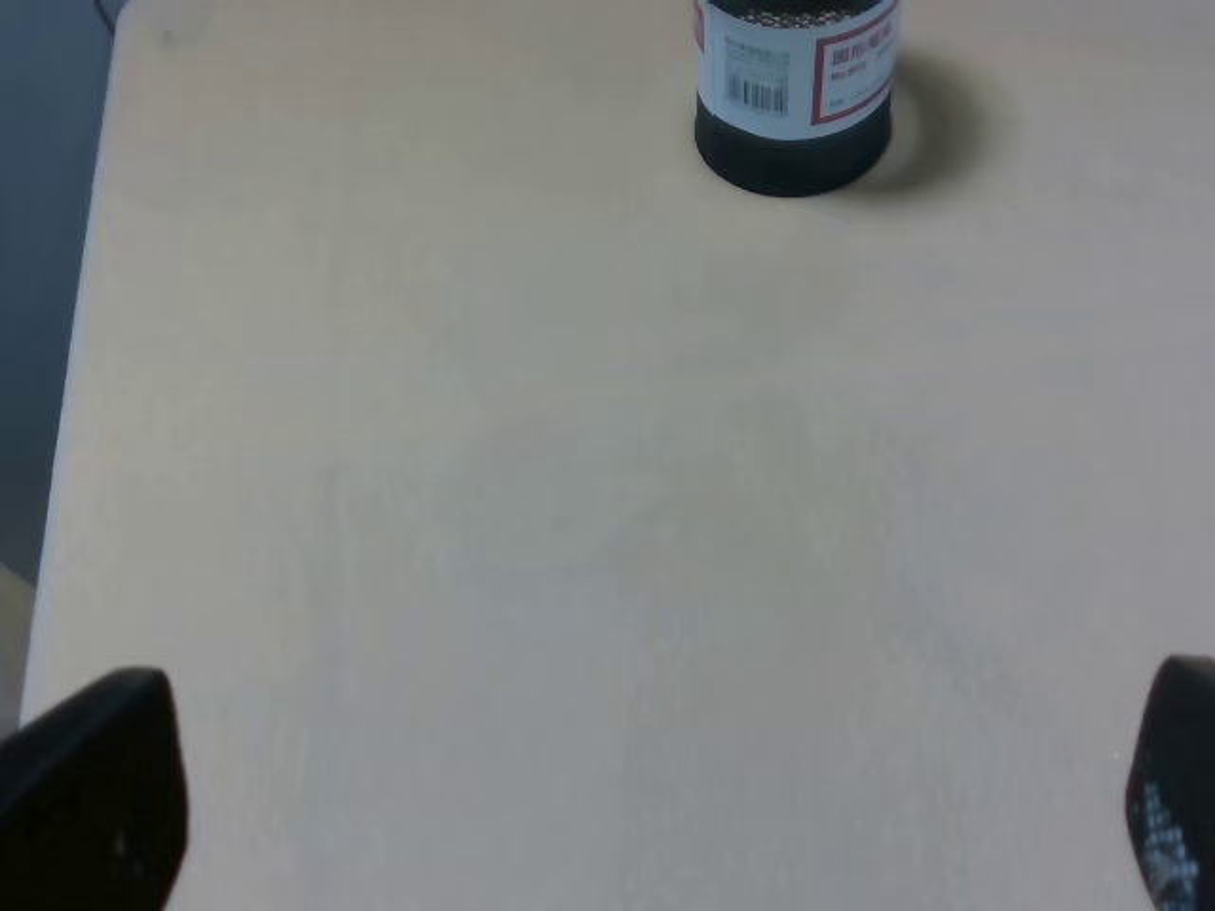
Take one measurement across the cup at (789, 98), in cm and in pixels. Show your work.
Actual span ≈ 7.4 cm
Edges: (697, 98), (889, 98)
Span in pixels = 889 − 697 = 192 px
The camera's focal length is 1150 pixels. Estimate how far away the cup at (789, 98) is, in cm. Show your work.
Depth = focal length × actual span / span in pixels = 1150 × 7.4 / 192 = 44.3 cm
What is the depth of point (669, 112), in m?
0.494
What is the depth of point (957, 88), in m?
0.485
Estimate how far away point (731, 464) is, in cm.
40.3
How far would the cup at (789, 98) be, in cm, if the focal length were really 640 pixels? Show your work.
Depth = focal length × actual span / span in pixels = 640 × 7.4 / 192 = 24.7 cm
